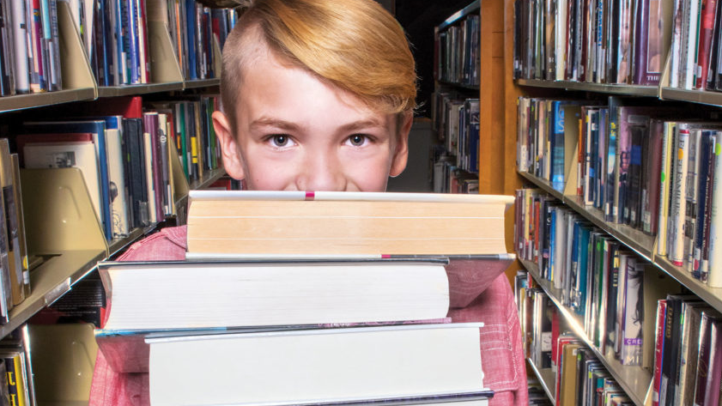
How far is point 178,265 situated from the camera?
43 centimetres

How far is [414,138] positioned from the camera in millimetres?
5977

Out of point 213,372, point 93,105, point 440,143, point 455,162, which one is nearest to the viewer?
point 213,372

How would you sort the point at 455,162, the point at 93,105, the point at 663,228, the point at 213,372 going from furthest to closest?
the point at 455,162 > the point at 93,105 > the point at 663,228 > the point at 213,372

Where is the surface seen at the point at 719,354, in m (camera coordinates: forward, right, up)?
(1.28, 0.69, -0.29)

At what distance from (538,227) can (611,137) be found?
855 mm

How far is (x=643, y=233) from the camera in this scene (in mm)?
1666

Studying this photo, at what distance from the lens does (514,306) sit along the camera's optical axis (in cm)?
72

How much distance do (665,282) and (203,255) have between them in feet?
5.22

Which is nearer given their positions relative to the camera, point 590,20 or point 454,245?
point 454,245

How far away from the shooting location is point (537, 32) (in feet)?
8.26

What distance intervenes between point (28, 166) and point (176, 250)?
1091mm

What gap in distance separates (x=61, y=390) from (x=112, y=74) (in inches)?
32.4

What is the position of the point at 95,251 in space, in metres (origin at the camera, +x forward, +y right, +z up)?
(1.57, -0.62, -0.11)

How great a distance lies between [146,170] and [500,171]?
1.78 m

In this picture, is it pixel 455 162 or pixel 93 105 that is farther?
pixel 455 162

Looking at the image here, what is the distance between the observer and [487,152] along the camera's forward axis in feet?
10.3

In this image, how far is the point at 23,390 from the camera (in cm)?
128

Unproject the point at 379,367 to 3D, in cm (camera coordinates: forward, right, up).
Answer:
(44, 1, -11)

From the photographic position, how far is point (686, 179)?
139cm

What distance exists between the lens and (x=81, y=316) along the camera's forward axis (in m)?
1.67

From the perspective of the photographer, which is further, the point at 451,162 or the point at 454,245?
the point at 451,162

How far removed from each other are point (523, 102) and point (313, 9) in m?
2.14
